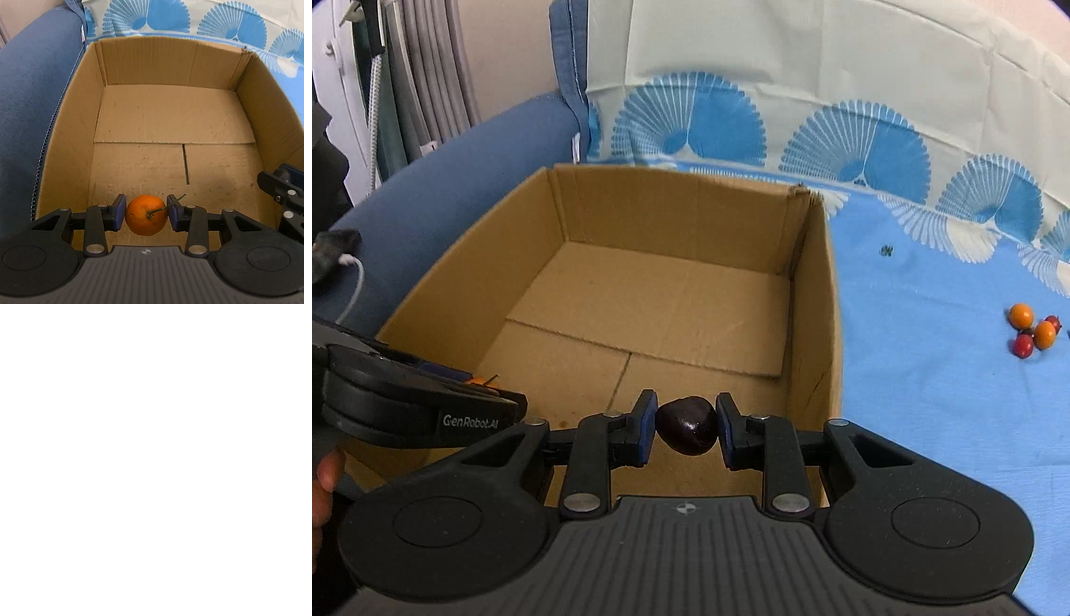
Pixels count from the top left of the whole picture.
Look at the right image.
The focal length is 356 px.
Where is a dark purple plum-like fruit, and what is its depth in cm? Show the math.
Location: (686, 425)
Endpoints: (681, 398), (693, 457)
Size in the image = √((693 − 681)² + (457 − 398)²) = 60 px
Real size ≈ 2.2 cm
Depth = focal length × real size / size in the image = 356 × 2.2 / 60 = 13.1 cm
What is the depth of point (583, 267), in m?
0.376
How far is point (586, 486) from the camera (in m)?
0.063
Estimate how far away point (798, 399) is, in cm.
22.5
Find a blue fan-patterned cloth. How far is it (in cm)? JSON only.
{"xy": [927, 355], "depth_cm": 31.5}
